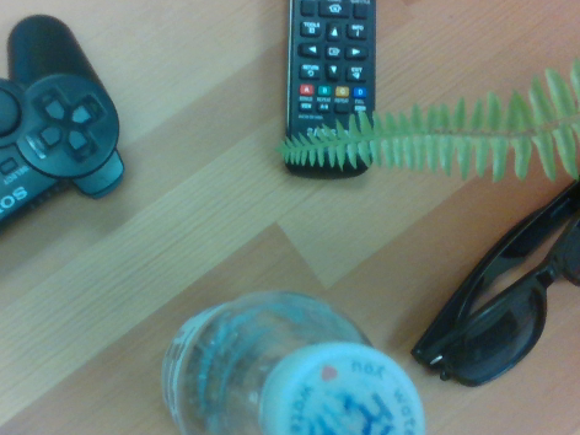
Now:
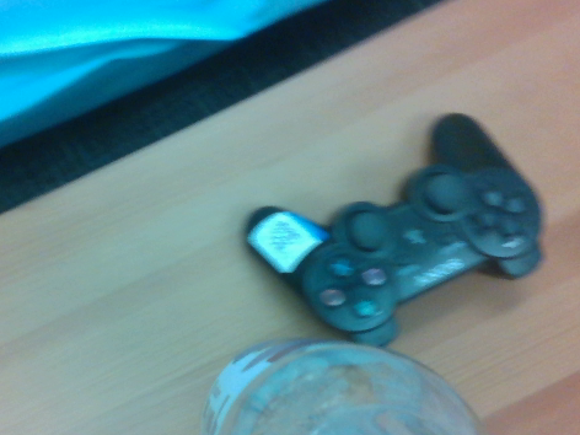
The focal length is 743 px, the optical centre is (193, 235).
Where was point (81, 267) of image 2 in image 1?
out of view
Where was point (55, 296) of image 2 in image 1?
out of view
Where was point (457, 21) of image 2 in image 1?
out of view
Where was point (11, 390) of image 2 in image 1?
out of view
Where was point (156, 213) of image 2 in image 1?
out of view
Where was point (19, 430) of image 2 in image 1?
out of view
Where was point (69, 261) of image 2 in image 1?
out of view
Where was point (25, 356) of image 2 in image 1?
out of view
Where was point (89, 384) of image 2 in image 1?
out of view
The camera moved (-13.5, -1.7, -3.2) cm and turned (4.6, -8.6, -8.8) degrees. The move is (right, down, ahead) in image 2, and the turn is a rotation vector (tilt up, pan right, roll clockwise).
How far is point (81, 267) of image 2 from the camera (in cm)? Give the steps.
Match in image 1: out of view, so can't triangulate
Depth by eye ≈ 41.4 cm
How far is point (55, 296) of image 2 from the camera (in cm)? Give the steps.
Match in image 1: out of view, so can't triangulate
Depth by eye ≈ 41.1 cm
